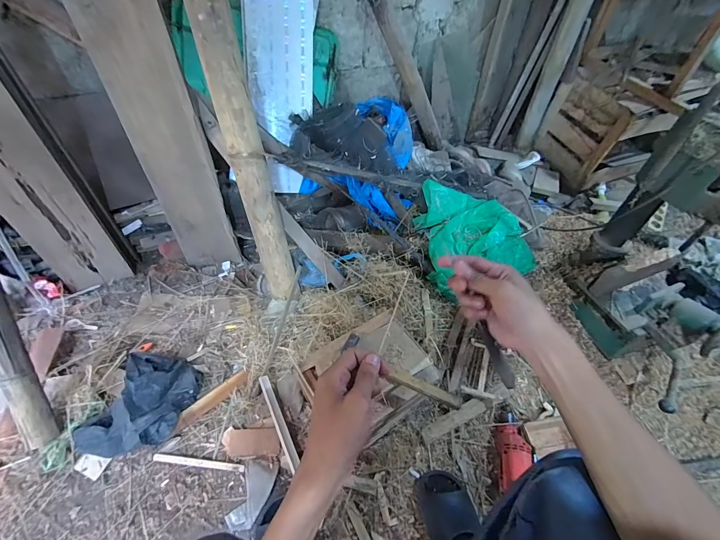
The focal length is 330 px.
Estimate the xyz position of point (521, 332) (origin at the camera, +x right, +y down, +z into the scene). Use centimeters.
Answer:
(17.0, 6.5, 34.9)

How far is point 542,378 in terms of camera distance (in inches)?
13.61

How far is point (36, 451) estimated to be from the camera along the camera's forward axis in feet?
2.393

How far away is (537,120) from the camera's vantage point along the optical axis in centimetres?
147.1

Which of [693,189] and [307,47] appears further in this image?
[307,47]

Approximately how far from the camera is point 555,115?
4.693 ft

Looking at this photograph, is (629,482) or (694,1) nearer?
(629,482)

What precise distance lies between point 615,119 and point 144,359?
170.0cm

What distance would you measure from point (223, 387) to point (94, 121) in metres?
0.959

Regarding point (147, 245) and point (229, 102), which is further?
point (147, 245)

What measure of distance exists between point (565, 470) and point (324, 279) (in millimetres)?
745

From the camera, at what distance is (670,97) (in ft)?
3.655

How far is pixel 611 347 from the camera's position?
2.879ft

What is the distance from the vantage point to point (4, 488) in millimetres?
695

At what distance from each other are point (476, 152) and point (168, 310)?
1.383 meters

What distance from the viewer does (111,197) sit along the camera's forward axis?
109.6 cm

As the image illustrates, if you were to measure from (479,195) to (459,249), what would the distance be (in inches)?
8.78

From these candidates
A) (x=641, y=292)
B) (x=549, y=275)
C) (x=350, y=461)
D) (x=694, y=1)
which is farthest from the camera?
(x=694, y=1)

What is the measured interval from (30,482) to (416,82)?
155.2 cm

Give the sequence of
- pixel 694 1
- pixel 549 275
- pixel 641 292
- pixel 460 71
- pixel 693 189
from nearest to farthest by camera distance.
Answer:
pixel 693 189 < pixel 641 292 < pixel 549 275 < pixel 460 71 < pixel 694 1

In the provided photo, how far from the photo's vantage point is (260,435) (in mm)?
765

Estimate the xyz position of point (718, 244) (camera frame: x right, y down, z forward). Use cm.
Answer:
(132.8, -9.4, 123.6)

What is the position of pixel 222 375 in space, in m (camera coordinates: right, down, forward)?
(-0.357, 0.273, 0.867)
